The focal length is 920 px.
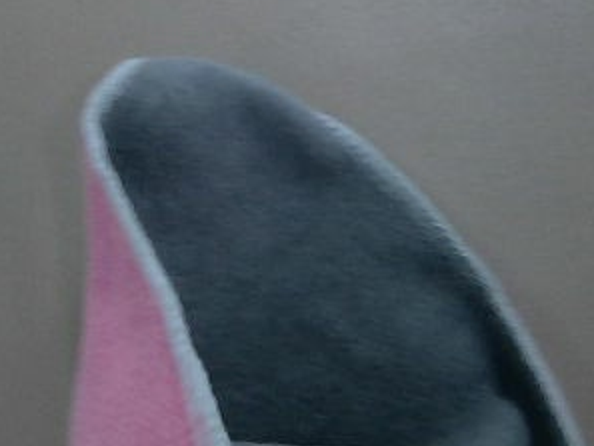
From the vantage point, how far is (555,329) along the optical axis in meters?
0.275

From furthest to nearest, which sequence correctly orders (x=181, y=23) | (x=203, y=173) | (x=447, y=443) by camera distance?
(x=181, y=23) → (x=203, y=173) → (x=447, y=443)

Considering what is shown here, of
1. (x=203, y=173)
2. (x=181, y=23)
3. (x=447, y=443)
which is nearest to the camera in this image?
(x=447, y=443)

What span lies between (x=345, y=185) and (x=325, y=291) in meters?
0.034

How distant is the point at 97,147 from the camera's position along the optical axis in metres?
0.283

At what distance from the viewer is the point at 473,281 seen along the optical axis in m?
0.276

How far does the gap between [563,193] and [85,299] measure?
0.488 ft

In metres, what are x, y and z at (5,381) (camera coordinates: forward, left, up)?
(0.271, 0.086, -0.047)

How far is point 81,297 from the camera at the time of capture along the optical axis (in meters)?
0.278

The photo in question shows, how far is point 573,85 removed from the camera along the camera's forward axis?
0.970ft

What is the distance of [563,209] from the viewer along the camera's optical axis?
28.5 cm

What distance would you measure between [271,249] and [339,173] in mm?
32

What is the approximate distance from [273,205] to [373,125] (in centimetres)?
4.2

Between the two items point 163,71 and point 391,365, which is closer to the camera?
point 391,365

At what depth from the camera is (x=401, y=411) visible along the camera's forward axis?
0.261 metres

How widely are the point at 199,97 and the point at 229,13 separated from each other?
0.033 m

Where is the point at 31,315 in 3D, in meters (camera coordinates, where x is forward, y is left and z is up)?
(0.276, 0.080, -0.028)

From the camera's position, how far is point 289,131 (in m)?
0.287

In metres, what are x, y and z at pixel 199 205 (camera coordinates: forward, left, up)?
(0.277, 0.030, 0.005)

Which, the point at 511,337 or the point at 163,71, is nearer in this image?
the point at 511,337

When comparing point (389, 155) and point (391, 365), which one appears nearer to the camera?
point (391, 365)

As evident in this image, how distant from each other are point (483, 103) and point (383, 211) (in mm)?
49

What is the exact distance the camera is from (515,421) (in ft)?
0.863
